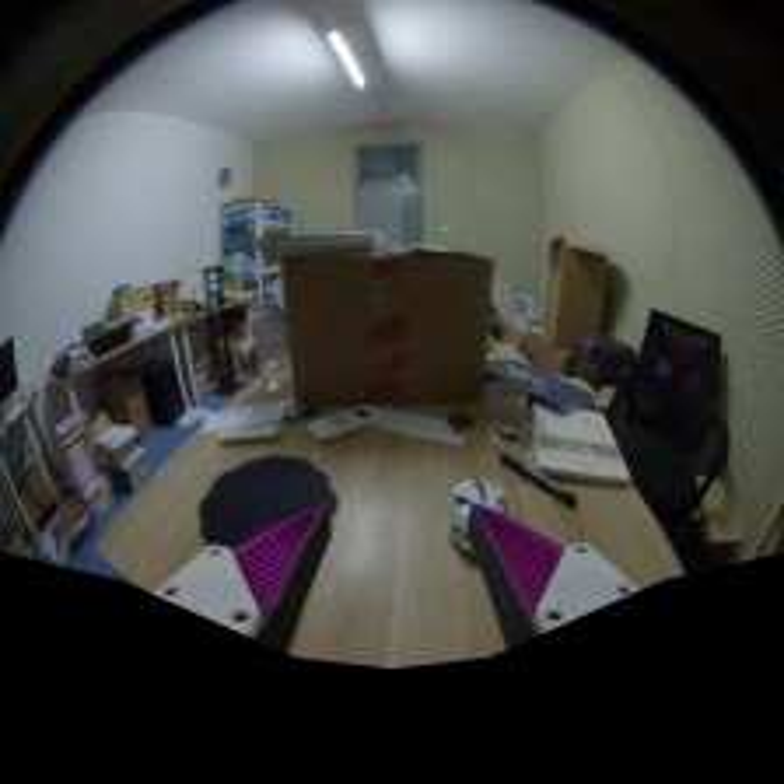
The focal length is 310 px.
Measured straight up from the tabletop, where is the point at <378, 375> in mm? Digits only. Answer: 67
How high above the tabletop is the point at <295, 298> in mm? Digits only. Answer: 230
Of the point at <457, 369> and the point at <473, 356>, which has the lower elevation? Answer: point at <457, 369>
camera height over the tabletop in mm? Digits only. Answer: 290
